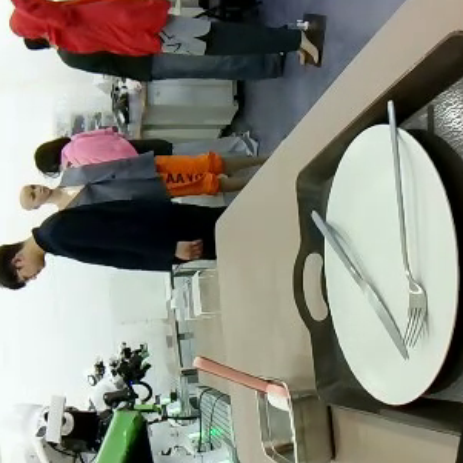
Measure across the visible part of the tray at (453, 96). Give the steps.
Actual size ~ 29.8 cm
Opposite edges: (398, 81), (427, 427)
Size in pixels = sqrt((427 - 398)**2 + (427 - 81)**2) = 347 px
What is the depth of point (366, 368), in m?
0.566
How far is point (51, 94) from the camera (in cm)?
498.3
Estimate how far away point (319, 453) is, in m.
0.691
